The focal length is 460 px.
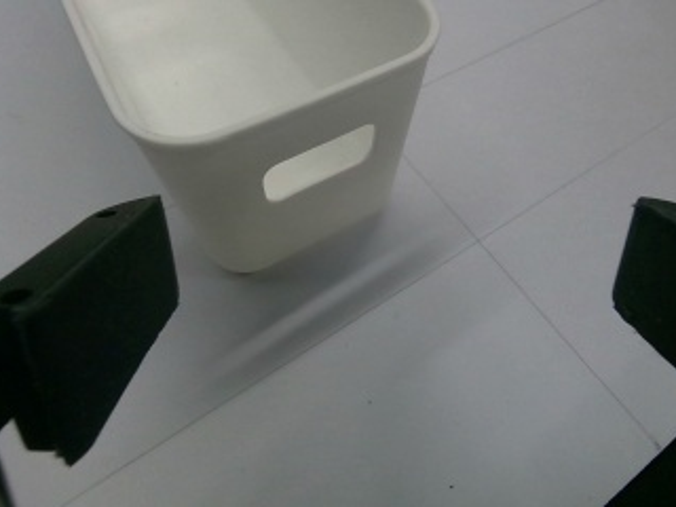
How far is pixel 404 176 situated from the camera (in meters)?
0.226

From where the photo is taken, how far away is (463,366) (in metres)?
0.182

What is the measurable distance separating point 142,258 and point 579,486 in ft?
0.550

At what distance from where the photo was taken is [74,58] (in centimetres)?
26.4

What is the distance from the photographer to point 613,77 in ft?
0.843

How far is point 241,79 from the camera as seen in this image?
0.254m

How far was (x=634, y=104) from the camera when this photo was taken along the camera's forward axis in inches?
9.74

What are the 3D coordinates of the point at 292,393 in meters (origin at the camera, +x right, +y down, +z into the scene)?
(-0.017, 0.054, 0.178)

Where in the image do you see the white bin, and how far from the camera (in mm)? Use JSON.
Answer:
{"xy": [267, 117], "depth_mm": 119}

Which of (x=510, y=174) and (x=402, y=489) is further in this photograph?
(x=510, y=174)

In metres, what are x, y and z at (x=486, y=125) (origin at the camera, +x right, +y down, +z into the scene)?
(0.080, -0.068, 0.240)

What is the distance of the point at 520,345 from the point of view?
18.5 centimetres

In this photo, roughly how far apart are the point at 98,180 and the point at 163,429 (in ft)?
0.406

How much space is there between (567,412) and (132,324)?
16.3cm

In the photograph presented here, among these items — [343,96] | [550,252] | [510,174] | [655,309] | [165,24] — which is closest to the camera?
[655,309]

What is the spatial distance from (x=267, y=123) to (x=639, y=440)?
0.176 metres

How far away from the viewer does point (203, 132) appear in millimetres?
237

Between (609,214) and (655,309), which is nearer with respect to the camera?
(655,309)
